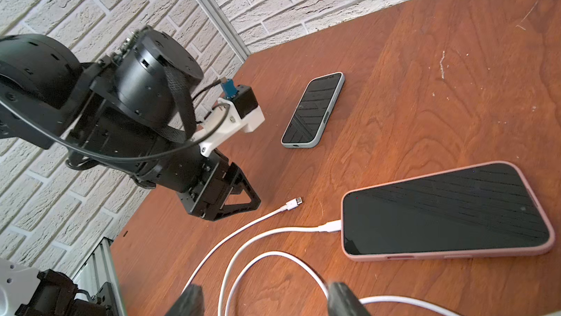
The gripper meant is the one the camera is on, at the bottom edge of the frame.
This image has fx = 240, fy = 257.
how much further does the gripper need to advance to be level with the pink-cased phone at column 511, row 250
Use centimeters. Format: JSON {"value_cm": 6.7}
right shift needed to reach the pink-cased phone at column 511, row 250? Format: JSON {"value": true}
